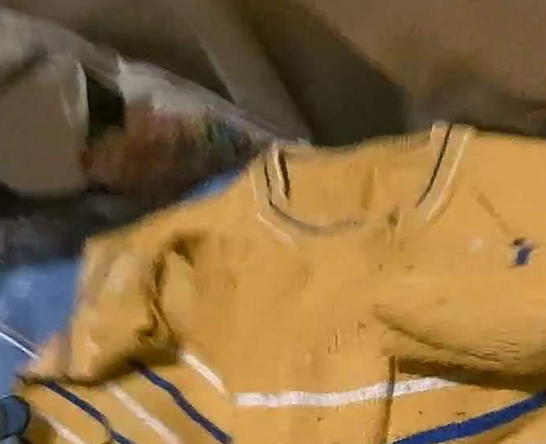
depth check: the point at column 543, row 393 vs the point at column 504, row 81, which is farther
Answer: the point at column 504, row 81
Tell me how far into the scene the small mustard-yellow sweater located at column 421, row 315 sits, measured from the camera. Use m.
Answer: roughly 0.160 m
